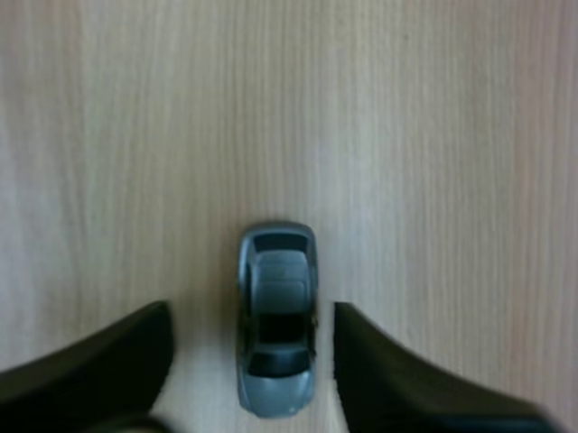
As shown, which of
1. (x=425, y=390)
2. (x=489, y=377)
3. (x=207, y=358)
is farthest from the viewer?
(x=489, y=377)

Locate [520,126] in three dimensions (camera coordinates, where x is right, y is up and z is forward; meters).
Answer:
(0.086, 0.035, 0.129)

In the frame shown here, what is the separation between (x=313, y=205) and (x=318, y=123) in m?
0.03

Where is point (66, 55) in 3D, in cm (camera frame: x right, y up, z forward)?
(-6.5, 4.8, 10.1)

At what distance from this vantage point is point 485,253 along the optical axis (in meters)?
0.13

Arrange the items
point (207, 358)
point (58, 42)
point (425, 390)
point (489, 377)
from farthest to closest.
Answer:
point (489, 377), point (207, 358), point (58, 42), point (425, 390)

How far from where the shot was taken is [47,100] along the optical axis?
0.333ft

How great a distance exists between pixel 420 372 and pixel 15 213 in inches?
4.73

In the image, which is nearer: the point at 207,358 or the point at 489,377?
the point at 207,358

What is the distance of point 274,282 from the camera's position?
0.11 meters

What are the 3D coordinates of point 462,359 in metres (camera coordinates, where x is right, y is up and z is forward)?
(0.068, -0.055, 0.138)

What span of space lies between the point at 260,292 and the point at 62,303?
64 mm

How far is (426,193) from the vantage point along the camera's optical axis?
0.411 ft

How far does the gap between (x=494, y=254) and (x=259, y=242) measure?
3.61 inches

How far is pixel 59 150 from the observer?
4.09 inches

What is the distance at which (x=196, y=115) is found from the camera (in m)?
0.11

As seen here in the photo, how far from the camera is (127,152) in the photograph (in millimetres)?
107

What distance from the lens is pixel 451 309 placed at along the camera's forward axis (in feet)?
0.43

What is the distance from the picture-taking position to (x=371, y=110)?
4.68 inches

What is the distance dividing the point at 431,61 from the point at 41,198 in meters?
0.13

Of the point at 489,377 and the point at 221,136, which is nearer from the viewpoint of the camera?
the point at 221,136

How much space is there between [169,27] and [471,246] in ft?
0.42

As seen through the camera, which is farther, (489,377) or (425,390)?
(489,377)
